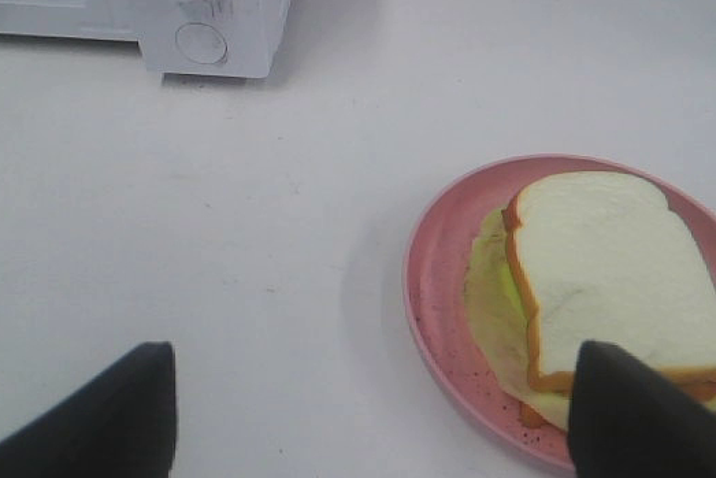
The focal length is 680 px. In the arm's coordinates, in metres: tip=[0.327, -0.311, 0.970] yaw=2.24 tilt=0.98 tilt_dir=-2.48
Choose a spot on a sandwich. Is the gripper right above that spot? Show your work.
Sandwich: at (616, 289)
Going straight down, the gripper lands: below the picture
Gap right in the picture ≈ 0.134 m
Gap up in the picture ≈ 0.129 m
Picture right, in the arm's axes = (cos(yaw), sin(yaw)) = (cos(2.24), sin(2.24)) = (-0.620, 0.784)
Picture up, in the arm's axes = (-sin(yaw), cos(yaw)) = (-0.784, -0.620)
Move = gap right · picture right + gap up · picture up = 0.134 · (-0.620, 0.784) + 0.129 · (-0.784, -0.620) = (-0.184, 0.025) m
Goal = tip + move = (0.327, -0.311) + (-0.184, 0.025) = (0.143, -0.286) m
Length of the move = √((-0.184)² + 0.025²) = 0.186 m
Lined up (within 0.02 m)? 0.186 ≥ 0.02, so no
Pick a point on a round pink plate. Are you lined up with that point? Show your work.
Round pink plate: at (438, 274)
Going straight down, the gripper lands: below the picture
Gap right in the picture ≈ 0.048 m
Gap up in the picture ≈ 0.165 m
Picture right, in the arm's axes = (cos(yaw), sin(yaw)) = (cos(2.24), sin(2.24)) = (-0.620, 0.784)
Picture up, in the arm's axes = (-sin(yaw), cos(yaw)) = (-0.784, -0.620)
Move = gap right · picture right + gap up · picture up = 0.048 · (-0.620, 0.784) + 0.165 · (-0.784, -0.620) = (-0.159, -0.065) m
Goal = tip + move = (0.327, -0.311) + (-0.159, -0.065) = (0.168, -0.376) m
Length of the move = √((-0.159)² + (-0.065)²) = 0.172 m
Lined up (within 0.02 m)? 0.172 ≥ 0.02, so no
